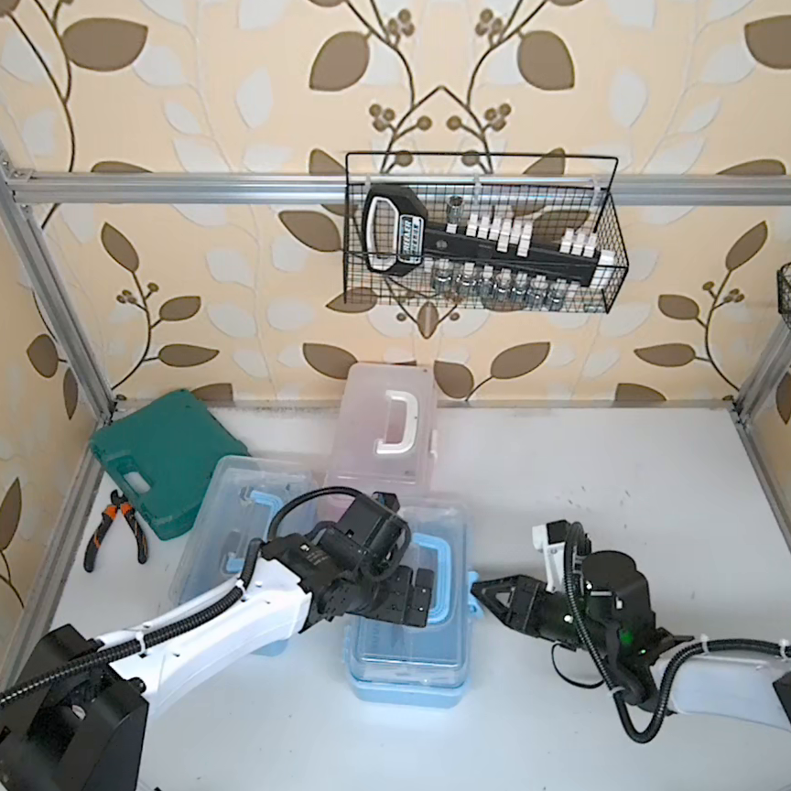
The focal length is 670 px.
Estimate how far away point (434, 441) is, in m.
1.065
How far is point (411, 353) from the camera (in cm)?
118.0
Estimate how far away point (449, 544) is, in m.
0.890
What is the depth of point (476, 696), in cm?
88.5
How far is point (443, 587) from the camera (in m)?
0.856
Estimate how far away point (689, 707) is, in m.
0.636
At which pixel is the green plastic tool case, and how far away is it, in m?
(166, 449), 1.092 m
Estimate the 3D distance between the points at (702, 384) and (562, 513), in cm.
39.2
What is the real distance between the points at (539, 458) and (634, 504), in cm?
17.0
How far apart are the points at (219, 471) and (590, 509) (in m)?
0.584
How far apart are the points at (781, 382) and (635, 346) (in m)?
0.269
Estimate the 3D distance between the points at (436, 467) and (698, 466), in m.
0.463
